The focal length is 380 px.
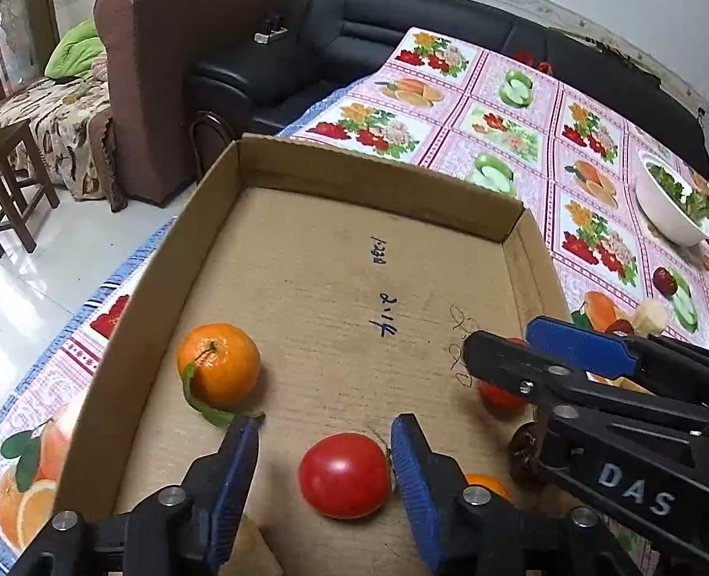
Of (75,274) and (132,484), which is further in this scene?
(75,274)

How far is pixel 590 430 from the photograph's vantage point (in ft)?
0.228

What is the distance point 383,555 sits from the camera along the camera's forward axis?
12.1cm

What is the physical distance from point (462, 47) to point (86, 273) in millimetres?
1346

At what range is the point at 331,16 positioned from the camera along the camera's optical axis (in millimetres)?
1236

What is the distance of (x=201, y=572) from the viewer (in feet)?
0.182

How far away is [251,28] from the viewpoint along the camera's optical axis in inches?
47.63

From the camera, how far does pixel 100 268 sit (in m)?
1.145

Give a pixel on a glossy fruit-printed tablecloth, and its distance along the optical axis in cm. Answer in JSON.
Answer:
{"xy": [543, 129], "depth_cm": 42.2}

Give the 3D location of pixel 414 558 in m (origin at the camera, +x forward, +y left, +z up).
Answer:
(0.122, -0.027, -0.108)

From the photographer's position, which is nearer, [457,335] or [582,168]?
[457,335]

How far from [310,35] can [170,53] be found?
598 millimetres

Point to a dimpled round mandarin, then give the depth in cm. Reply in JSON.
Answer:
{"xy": [219, 371], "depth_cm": 13.3}

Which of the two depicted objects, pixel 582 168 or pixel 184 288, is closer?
pixel 184 288

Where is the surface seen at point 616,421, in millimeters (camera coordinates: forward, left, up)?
(71, -65, -30)

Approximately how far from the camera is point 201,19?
971 millimetres

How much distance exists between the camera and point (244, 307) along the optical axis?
18.6 centimetres

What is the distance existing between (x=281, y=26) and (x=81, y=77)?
118.4 centimetres

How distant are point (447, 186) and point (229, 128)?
1.156 meters
